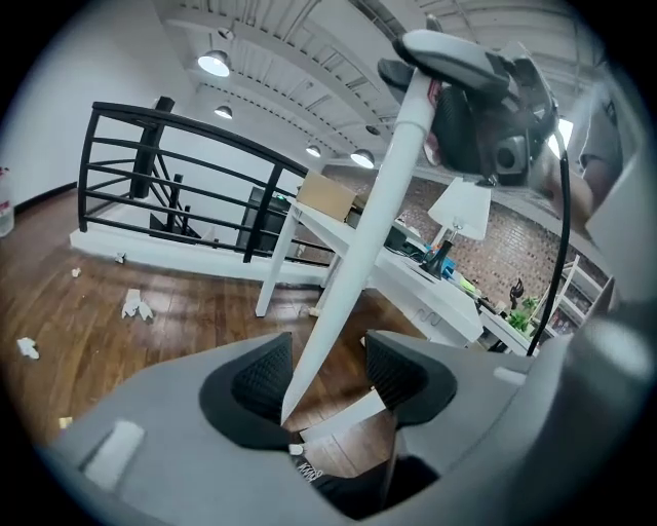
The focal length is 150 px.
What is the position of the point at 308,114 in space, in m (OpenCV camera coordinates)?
(-0.561, -3.988, 3.361)

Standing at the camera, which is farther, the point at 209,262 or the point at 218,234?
the point at 218,234

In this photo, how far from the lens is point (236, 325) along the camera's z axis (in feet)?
2.586

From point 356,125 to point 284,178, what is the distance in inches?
137.68

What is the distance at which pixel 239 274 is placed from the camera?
116.2 cm

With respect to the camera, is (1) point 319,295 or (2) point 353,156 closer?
(1) point 319,295

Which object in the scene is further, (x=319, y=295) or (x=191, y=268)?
(x=319, y=295)

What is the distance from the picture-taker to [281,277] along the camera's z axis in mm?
1389

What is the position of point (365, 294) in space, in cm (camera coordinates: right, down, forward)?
(49.9, 48.7, 201.4)

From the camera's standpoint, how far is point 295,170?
1033 mm

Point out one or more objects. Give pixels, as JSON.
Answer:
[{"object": "long white handle", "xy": [359, 237]}]

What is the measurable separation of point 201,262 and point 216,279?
17.0 cm

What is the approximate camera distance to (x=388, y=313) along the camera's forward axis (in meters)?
1.761

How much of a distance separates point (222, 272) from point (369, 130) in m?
3.206

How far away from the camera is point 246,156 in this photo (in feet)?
14.749

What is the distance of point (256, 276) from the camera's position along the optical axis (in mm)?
1250

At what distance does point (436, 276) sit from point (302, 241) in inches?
45.20

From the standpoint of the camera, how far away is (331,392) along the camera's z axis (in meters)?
0.662
